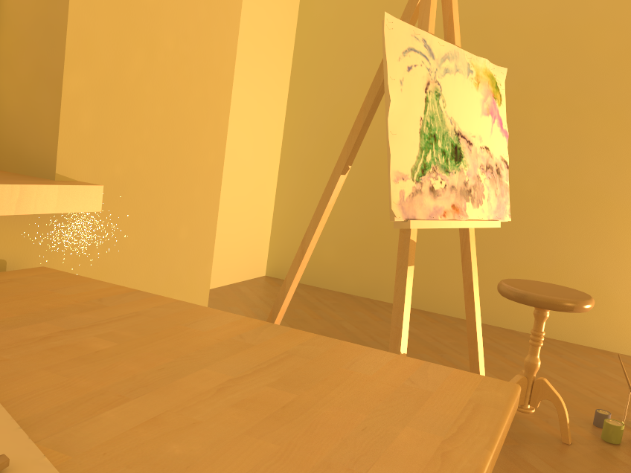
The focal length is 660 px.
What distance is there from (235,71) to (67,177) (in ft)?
10.2

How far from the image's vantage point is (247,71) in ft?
13.4

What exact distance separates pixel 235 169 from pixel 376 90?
5.03 feet

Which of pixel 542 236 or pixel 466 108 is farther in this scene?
pixel 542 236

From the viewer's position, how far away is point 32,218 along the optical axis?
0.97 metres

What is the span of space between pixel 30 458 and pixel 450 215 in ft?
7.60

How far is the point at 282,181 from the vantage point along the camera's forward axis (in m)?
4.70

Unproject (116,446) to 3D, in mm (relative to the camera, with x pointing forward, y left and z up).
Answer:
(449, 134, -142)

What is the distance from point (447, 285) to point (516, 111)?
117 cm

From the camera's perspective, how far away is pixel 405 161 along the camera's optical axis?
2.35 metres

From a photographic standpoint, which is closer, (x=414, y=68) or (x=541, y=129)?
(x=414, y=68)

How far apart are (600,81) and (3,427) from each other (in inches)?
157

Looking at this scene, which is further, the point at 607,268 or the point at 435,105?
the point at 607,268

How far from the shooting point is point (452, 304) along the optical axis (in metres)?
4.26

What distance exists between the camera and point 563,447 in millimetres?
2362

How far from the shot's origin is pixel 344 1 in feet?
14.5

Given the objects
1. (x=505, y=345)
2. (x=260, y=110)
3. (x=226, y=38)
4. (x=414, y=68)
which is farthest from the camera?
(x=260, y=110)

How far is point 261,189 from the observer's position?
14.8 feet

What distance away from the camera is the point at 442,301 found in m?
4.28

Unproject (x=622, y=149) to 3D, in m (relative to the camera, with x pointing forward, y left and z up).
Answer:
(3.79, -1.79, 0.51)

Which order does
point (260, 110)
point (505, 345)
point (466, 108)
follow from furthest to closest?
1. point (260, 110)
2. point (505, 345)
3. point (466, 108)

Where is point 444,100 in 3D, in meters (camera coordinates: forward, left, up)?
(2.60, -0.51, 0.54)

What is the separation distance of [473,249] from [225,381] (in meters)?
2.44
